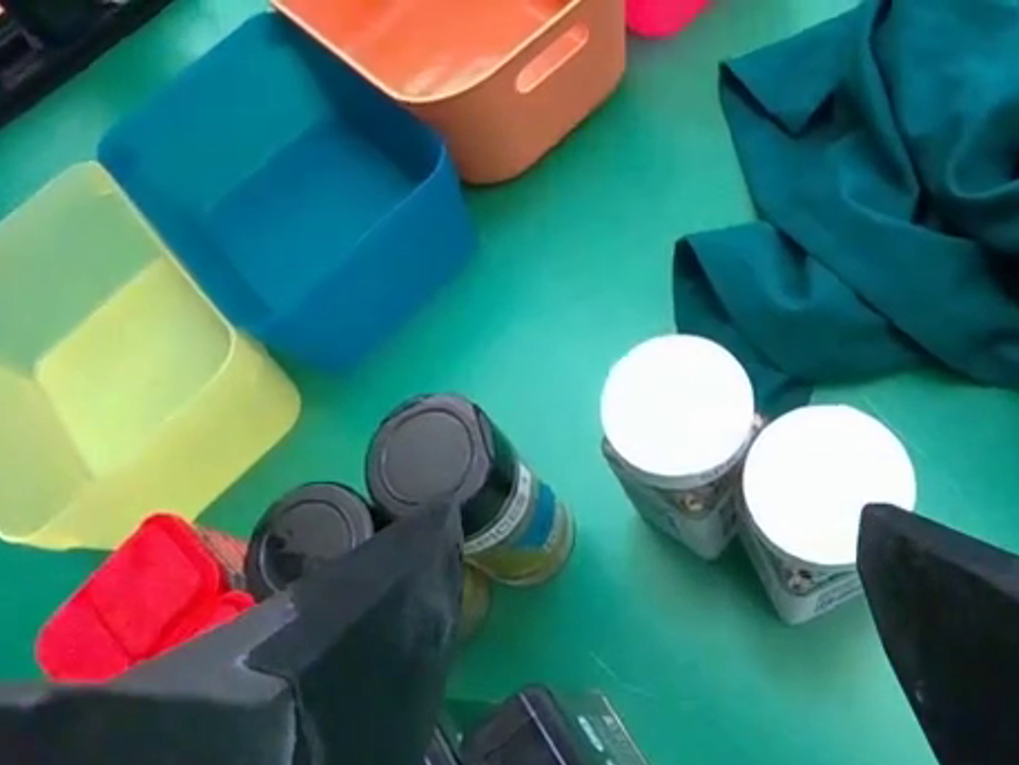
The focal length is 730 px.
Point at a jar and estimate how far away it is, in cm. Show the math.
Location: (674, 402)
Endpoints: (603, 428), (743, 456)
Span in the image = sqrt((743 - 603)**2 + (456 - 428)**2) = 143 px
Real span ~ 4.2 cm
Depth = focal length * real span / span in the image = 730 * 4.2 / 143 = 21.4 cm
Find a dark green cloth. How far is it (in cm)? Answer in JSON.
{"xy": [973, 155], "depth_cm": 27.8}
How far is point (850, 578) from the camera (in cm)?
22.3
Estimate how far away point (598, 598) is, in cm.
30.4
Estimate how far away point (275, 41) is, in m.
0.429
